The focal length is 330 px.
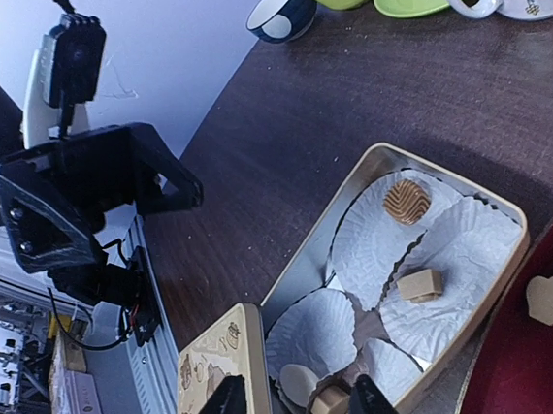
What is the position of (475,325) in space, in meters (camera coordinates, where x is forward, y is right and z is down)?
(0.133, 0.097, 0.058)

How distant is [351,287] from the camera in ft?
0.732

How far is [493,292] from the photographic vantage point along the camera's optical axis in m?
0.124

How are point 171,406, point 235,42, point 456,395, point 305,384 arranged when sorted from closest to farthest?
point 456,395 < point 305,384 < point 171,406 < point 235,42

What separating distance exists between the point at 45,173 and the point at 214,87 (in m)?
0.498

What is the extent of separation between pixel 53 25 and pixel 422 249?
24.95 inches

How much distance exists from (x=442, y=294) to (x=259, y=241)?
0.197m

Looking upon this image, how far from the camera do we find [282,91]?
0.418m

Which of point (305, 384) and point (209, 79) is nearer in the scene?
point (305, 384)

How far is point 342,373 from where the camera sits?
0.645 ft

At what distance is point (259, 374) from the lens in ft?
0.622

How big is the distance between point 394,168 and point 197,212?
1.012 feet

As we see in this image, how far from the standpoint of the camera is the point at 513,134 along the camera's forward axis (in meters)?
0.178

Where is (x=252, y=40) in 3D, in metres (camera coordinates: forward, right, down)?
(0.612, -0.051, -0.339)

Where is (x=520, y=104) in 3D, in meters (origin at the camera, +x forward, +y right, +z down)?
(0.180, 0.171, -0.074)

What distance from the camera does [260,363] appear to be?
19.5 cm

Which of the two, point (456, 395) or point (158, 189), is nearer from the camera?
point (456, 395)

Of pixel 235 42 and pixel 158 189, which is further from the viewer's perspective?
pixel 235 42

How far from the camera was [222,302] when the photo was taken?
337mm

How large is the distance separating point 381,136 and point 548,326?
19.6 cm

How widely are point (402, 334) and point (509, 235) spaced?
0.283ft

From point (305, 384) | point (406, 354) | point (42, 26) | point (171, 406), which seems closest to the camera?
point (406, 354)

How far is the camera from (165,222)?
0.531 m
